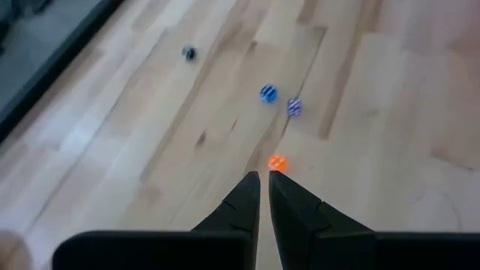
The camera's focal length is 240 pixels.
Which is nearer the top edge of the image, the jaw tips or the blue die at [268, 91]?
The blue die at [268, 91] is closer to the top edge than the jaw tips.

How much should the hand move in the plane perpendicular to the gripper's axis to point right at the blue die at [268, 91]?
Just 2 cm right and 1 cm up.

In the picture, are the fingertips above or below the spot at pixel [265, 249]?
The fingertips appear above the spot at pixel [265, 249] in the picture.

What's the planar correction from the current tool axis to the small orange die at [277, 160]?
You'd move 2 cm right and 5 cm down.

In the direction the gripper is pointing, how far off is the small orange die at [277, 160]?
Around 12 cm forward.

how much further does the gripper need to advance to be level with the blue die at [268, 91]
18 cm more.

